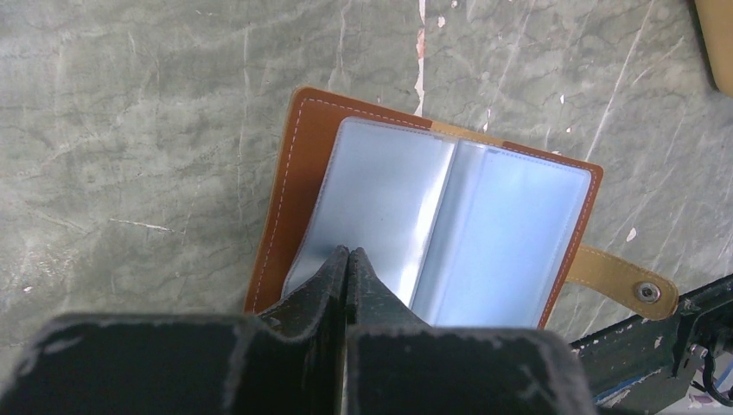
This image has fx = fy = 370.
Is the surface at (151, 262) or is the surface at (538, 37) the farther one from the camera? I think the surface at (538, 37).
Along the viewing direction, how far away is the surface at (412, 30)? 141 mm from the camera.
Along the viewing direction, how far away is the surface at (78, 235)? Looks like 114 mm.
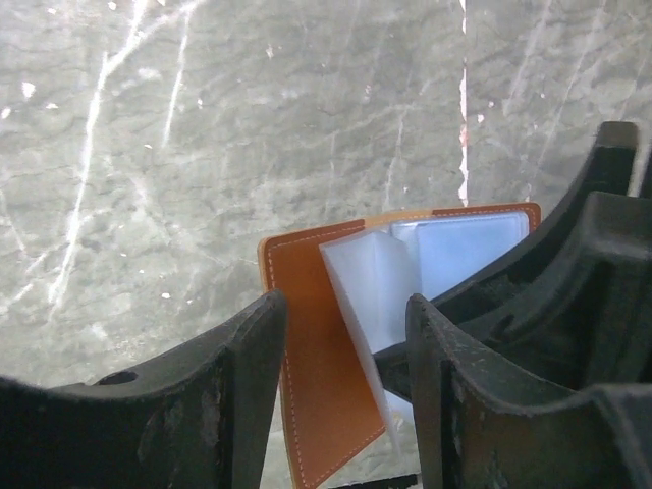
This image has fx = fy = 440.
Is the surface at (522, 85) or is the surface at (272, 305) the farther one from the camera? I think the surface at (522, 85).
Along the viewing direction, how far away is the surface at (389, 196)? 216 mm from the camera.
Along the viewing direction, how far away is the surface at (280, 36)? Looks like 199 mm.
